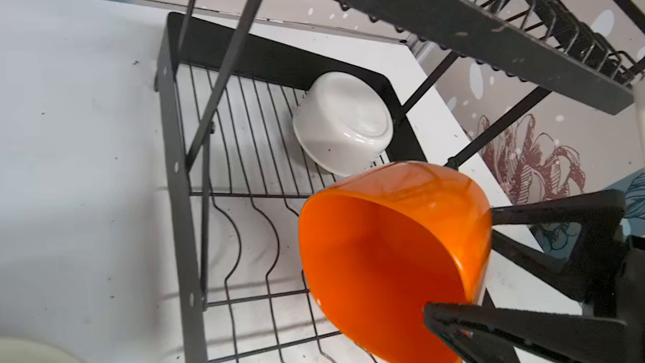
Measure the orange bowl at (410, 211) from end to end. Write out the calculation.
True size ≈ 11.5 cm
Opposite edges: (366, 349), (413, 162)
Size in the image = √((413 - 366)² + (349 - 162)²) = 193 px
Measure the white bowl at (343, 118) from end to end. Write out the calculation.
True size ≈ 9.5 cm
Opposite edges: (309, 90), (375, 157)
Size in the image = √((375 - 309)² + (157 - 90)²) = 94 px
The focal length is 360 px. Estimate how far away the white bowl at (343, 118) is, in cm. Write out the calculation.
Depth = focal length · true size / size in the image = 360 · 9.5 / 94 = 36.4 cm
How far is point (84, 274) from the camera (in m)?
0.255
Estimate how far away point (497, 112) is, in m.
0.686
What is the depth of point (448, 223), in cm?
16.9
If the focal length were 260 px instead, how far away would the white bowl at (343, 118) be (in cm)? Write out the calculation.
Depth = focal length · true size / size in the image = 260 · 9.5 / 94 = 26.3 cm
